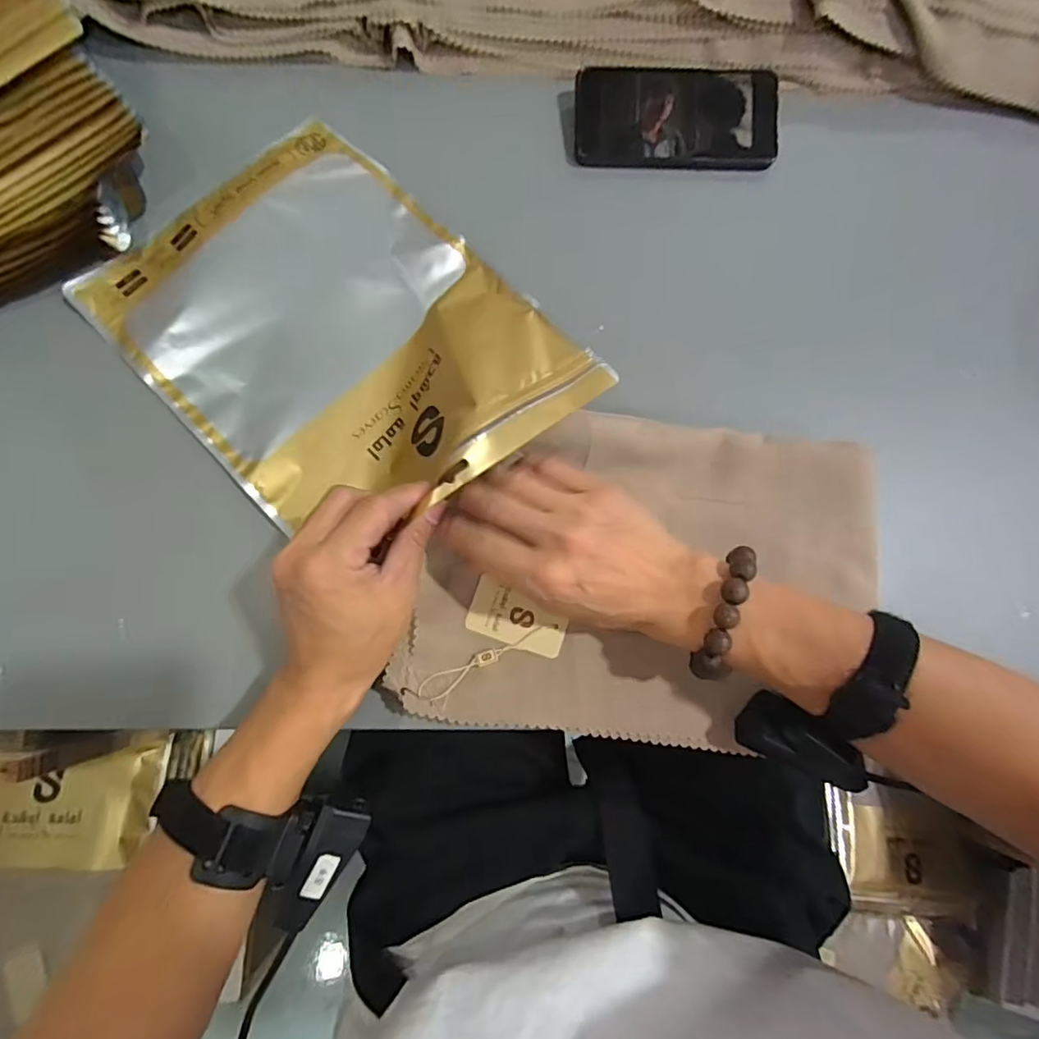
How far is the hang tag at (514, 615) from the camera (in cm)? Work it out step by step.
Opposite edges: (471, 600), (564, 639)
True span parallel to the image plane ≈ 6.7 cm
Apparent span = sqrt((564 - 471)^2 + (639 - 600)^2) = 101 px
Focal length ≈ 540 px
Depth = focal length * true span / apparent span = 540 * 6.7 / 101 = 35.8 cm
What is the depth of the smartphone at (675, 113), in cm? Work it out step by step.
Opposite edges: (573, 115), (777, 119)
True span parallel to the image plane ≈ 16.7 cm
Apparent span = sqrt((777 - 573)^2 + (119 - 115)^2) = 204 px
Depth = focal length * true span / apparent span = 540 * 16.7 / 204 = 44.2 cm
